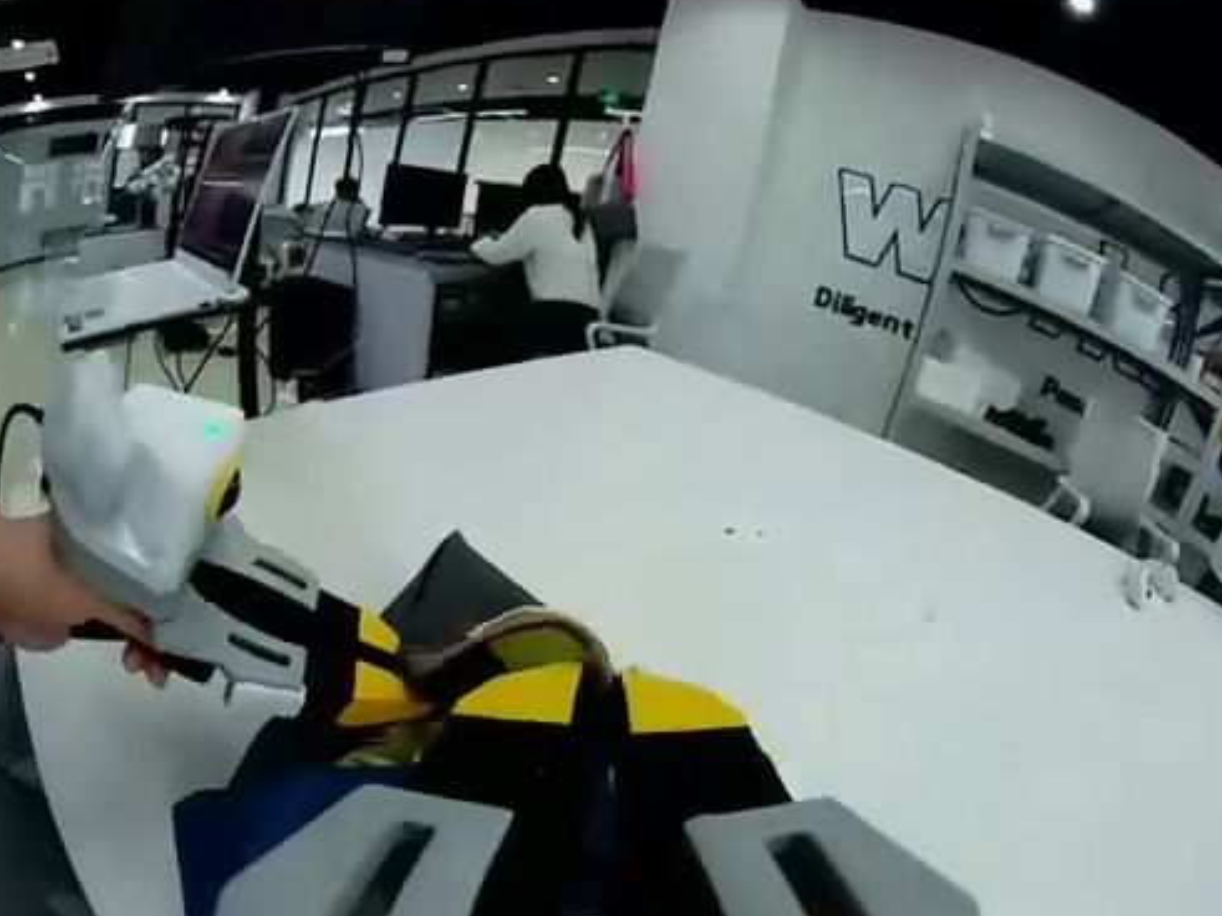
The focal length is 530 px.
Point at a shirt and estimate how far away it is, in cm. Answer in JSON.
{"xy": [558, 260], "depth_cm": 208.3}
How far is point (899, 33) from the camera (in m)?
1.783
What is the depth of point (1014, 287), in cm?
142.4
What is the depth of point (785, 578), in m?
0.453
